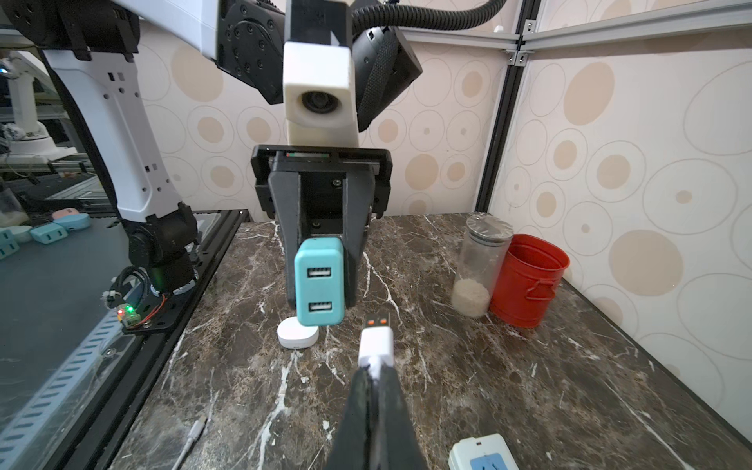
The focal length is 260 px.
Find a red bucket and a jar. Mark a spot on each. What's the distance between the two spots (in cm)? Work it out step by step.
Red bucket: at (529, 280), depth: about 39.9 cm
Jar: at (478, 268), depth: about 41.1 cm
Gap in the image plane: about 7.4 cm
Depth gap = 41.1 - 39.9 = 1.2 cm
Straight-line distance = sqrt(gap in the image plane^2 + depth gap^2) = sqrt(7.4^2 + 1.2^2) = 7.5 cm
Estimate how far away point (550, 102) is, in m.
0.609
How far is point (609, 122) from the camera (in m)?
0.485
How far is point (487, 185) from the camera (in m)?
0.818
